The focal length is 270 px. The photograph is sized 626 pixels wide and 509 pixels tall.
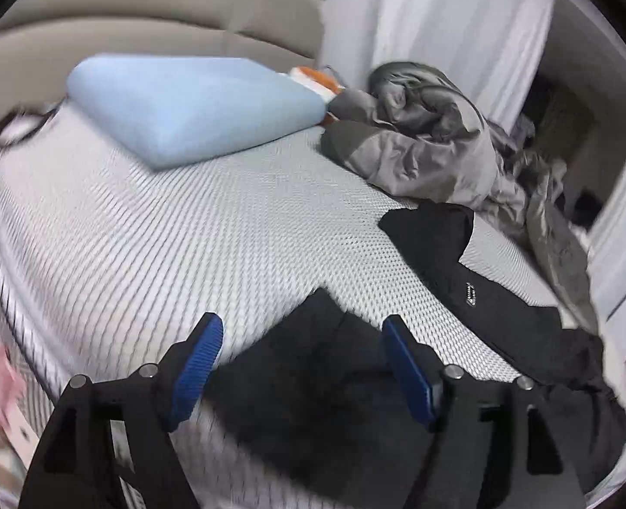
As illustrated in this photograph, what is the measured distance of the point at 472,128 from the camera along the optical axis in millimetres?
513

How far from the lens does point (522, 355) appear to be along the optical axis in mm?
350

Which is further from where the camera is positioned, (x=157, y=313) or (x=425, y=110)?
(x=425, y=110)

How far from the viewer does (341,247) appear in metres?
0.387

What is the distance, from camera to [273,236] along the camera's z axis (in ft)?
1.142

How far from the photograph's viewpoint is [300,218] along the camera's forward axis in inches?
15.88

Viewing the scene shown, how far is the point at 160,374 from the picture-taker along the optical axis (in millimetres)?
69

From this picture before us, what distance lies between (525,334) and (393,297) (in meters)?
0.353

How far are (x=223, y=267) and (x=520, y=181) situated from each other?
1.107 m

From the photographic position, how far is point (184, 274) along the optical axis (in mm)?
242

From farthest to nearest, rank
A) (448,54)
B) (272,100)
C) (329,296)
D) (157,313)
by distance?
(448,54) → (272,100) → (329,296) → (157,313)

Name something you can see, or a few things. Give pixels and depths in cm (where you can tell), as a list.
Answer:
- small pale logo (469, 294): 42.4 cm
- light blue pillow (197, 103)
- textured white mattress (179, 242)
- beige padded headboard (136, 22)
- crumpled grey blanket (432, 147): 56.3 cm
- black pants (498, 315): 41.4 cm

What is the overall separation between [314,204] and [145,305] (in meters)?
0.323

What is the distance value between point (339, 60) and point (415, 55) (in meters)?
0.669

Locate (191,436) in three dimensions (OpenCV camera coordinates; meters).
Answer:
(-0.085, 0.130, 0.143)

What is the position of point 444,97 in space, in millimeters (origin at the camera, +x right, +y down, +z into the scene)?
(373, -434, 590)

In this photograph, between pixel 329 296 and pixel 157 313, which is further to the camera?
pixel 329 296

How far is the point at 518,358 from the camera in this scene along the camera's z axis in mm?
340
